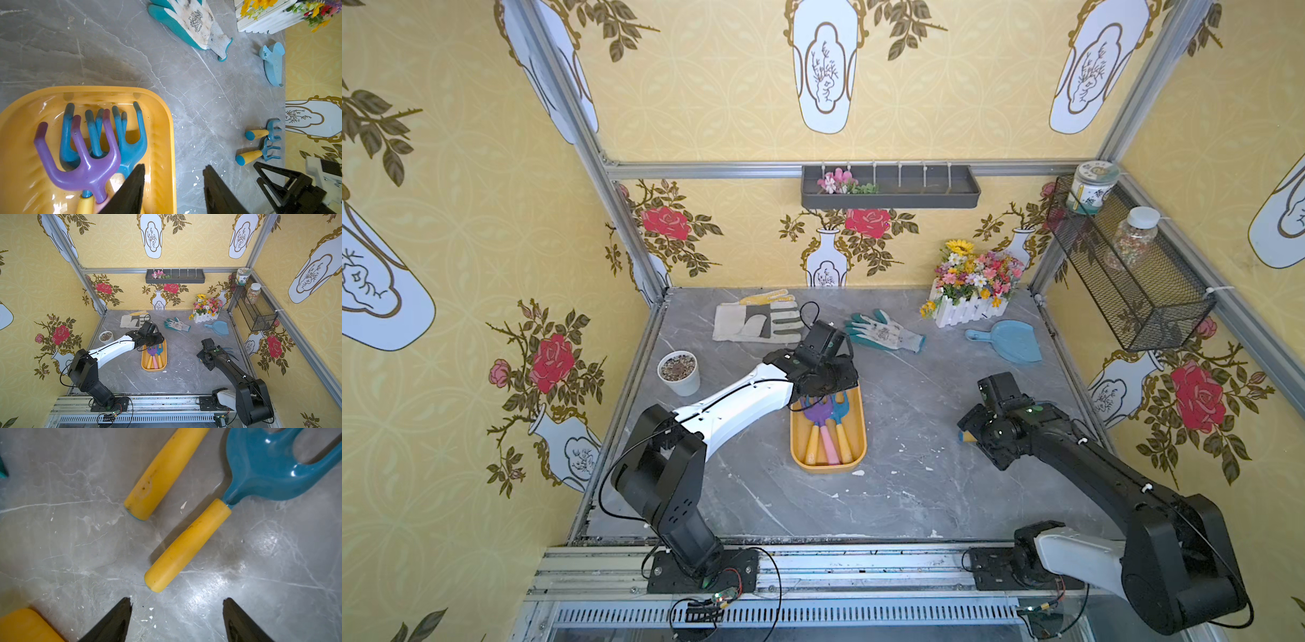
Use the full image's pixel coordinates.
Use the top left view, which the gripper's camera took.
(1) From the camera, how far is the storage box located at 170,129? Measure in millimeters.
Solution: Maybe 167 millimeters.
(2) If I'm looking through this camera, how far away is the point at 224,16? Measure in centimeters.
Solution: 32.0 centimeters.
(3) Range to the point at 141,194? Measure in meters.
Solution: About 0.092 meters.
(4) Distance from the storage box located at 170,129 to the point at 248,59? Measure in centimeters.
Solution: Straight line: 35.0 centimeters.
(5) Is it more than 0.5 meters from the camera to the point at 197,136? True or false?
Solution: false
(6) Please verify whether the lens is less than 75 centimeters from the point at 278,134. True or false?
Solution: true
